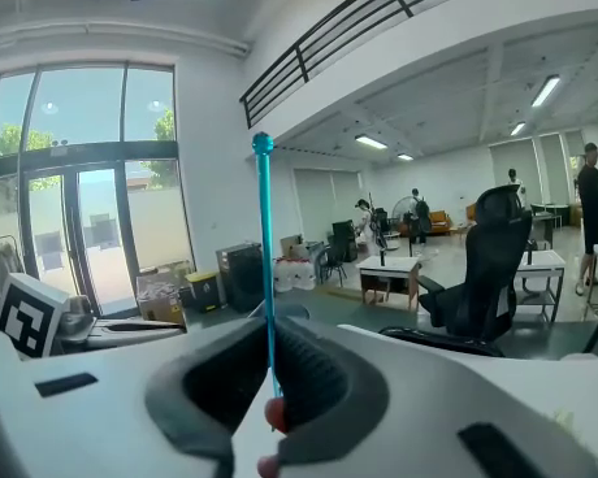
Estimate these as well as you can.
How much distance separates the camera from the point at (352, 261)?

Estimated at 454.0 cm.

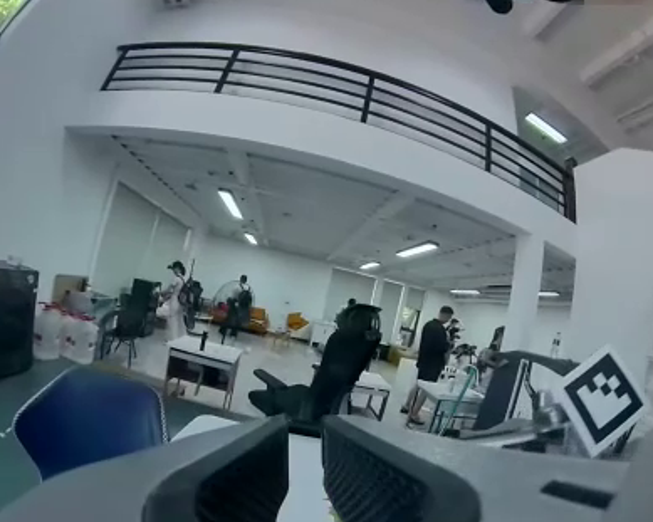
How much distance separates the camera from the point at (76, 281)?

Estimated at 230.0 cm.

